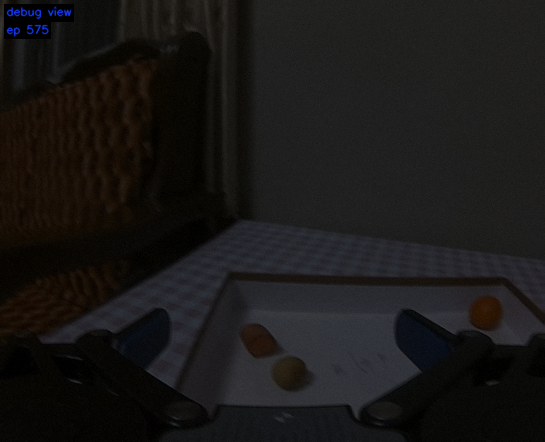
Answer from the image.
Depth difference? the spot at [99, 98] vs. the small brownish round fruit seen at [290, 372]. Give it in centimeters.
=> Roughly 40.2 centimetres.
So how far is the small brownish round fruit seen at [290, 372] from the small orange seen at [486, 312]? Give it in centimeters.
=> Roughly 22.6 centimetres.
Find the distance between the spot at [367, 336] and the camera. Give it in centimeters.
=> Roughly 32.2 centimetres.
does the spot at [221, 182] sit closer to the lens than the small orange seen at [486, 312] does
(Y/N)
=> N.
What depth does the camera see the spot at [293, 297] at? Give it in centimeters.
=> Roughly 36.4 centimetres.
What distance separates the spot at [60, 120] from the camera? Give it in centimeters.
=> Roughly 71.8 centimetres.
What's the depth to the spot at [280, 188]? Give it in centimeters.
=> Roughly 72.9 centimetres.
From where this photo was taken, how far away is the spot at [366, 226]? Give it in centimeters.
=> Roughly 66.8 centimetres.
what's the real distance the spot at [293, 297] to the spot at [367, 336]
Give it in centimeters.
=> Roughly 9.0 centimetres.
